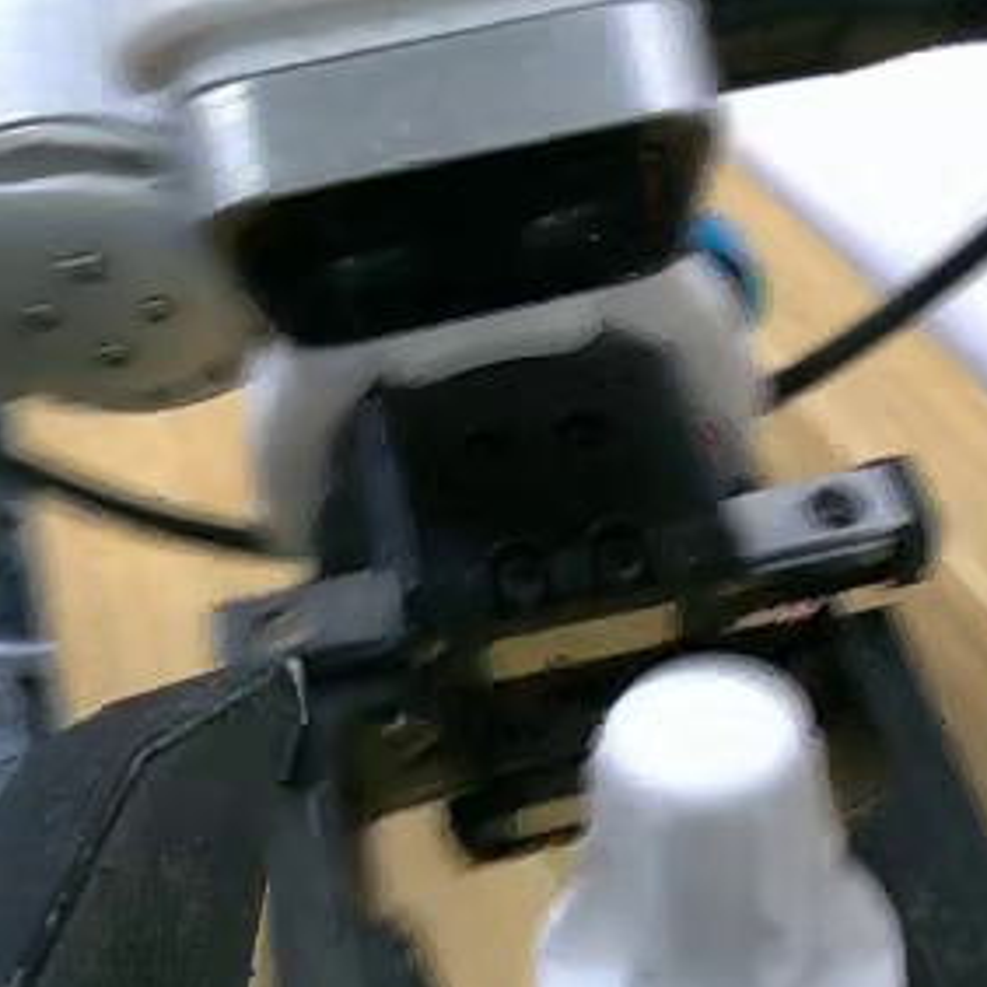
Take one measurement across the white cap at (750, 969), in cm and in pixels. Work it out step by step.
Actual size ≈ 2.3 cm
Endpoints: (540, 969), (901, 969)
Size in the image = 901 - 540 = 361 px
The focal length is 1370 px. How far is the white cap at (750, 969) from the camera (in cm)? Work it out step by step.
Depth = focal length × actual size / size in the image = 1370 × 2.3 / 361 = 8.7 cm
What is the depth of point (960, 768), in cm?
13.7
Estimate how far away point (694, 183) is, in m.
0.11
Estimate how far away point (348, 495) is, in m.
0.15
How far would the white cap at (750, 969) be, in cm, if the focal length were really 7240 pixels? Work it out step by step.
Depth = focal length × actual size / size in the image = 7240 × 2.3 / 361 = 46.1 cm
